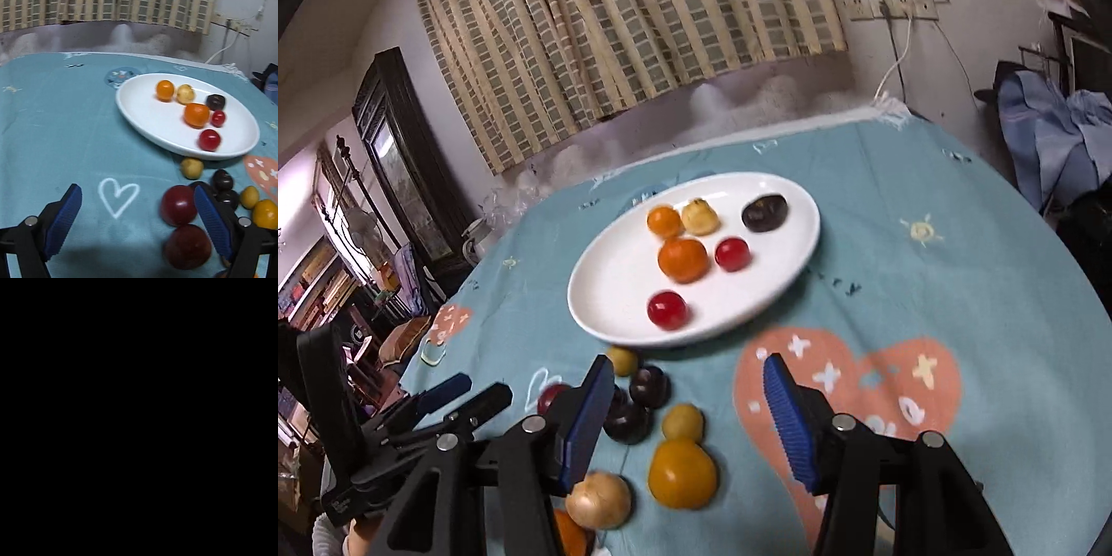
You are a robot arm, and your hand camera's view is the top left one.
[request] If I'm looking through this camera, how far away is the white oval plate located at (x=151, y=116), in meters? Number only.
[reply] 0.289
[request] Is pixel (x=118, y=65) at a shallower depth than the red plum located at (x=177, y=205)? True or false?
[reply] False.
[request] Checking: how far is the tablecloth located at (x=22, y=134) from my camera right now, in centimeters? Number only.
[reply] 22.0
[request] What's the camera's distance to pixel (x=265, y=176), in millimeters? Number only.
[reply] 217
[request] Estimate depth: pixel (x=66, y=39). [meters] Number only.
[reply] 0.888
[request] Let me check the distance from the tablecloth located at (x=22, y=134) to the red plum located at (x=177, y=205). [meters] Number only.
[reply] 0.228
